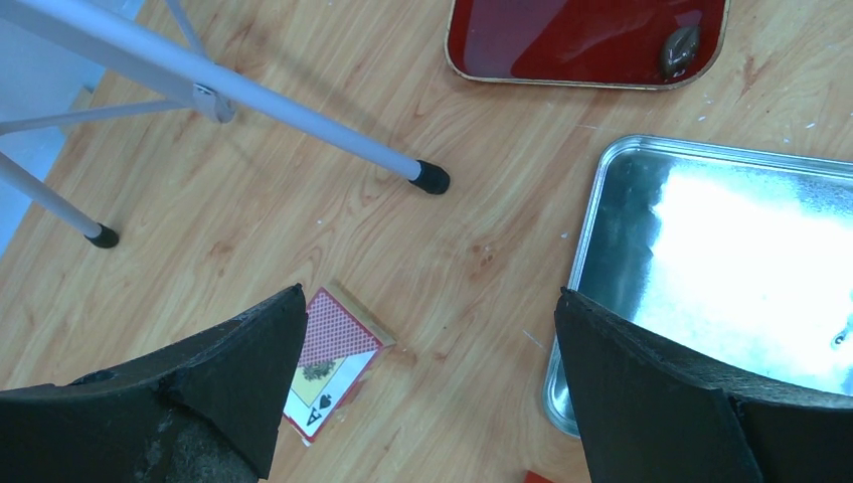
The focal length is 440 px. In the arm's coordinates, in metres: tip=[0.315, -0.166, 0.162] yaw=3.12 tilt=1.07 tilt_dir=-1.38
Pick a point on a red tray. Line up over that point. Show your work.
Red tray: at (563, 42)
Going straight down, the gripper lands at: (510, 302)
Error right in the image ≈ 0.041 m
Error up in the image ≈ 0.173 m
Image right, in the arm's axes = (cos(yaw), sin(yaw)) = (cos(3.12), sin(3.12)) = (-1.000, 0.022)
Image up, in the arm's axes = (-sin(yaw), cos(yaw)) = (-0.022, -1.000)
Move = error right * image right + error up * image up = 0.041 * (-1.000, 0.022) + 0.173 * (-0.022, -1.000) = (-0.045, -0.172) m
Target = tip + move = (0.315, -0.166) + (-0.045, -0.172) = (0.270, -0.338) m
Length of the move = sqrt((-0.045)^2 + (-0.172)^2) = 0.178 m
Lined up before the move (within 0.02 m)? 0.178 >= 0.02, so no
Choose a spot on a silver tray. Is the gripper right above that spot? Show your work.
Silver tray: at (715, 256)
Going straight down, the gripper lands at: (510, 302)
Error right in the image ≈ 0.120 m
Error up in the image ≈ 0.028 m
Image right, in the arm's axes = (cos(yaw), sin(yaw)) = (cos(3.12), sin(3.12)) = (-1.000, 0.022)
Image up, in the arm's axes = (-sin(yaw), cos(yaw)) = (-0.022, -1.000)
Move = error right * image right + error up * image up = 0.120 * (-1.000, 0.022) + 0.028 * (-0.022, -1.000) = (-0.121, -0.025) m
Target = tip + move = (0.315, -0.166) + (-0.121, -0.025) = (0.194, -0.191) m
Length of the move = sqrt((-0.121)^2 + (-0.025)^2) = 0.124 m
Lined up (within 0.02 m)? 0.124 >= 0.02, so no
